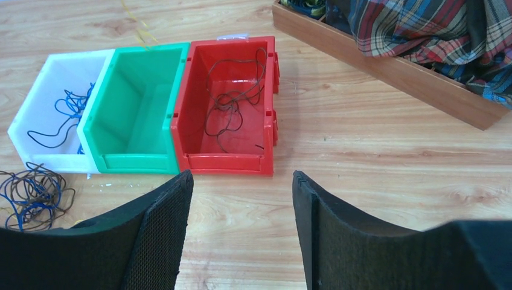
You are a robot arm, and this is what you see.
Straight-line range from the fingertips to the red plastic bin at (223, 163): 17 cm.
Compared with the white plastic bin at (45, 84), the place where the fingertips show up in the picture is lower.
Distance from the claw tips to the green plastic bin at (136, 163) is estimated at 24 cm.
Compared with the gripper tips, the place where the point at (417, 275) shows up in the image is lower.
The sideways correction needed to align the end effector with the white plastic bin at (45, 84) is 31 cm to the left.
